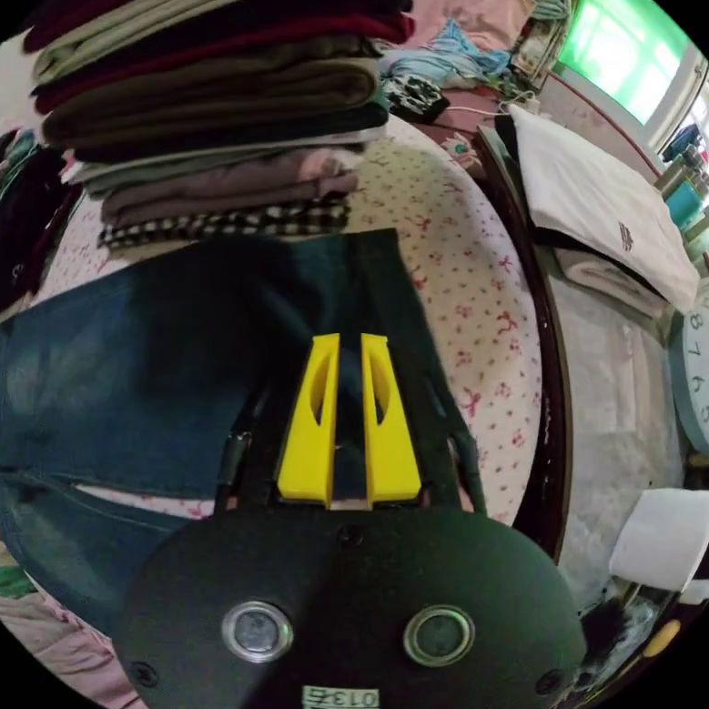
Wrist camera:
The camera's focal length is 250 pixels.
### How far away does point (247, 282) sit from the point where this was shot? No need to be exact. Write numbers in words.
twenty-one centimetres

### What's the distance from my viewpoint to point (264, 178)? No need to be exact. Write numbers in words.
eighteen centimetres

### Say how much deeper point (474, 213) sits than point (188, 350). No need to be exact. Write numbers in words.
seven centimetres

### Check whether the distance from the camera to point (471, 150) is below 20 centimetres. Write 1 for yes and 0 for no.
0

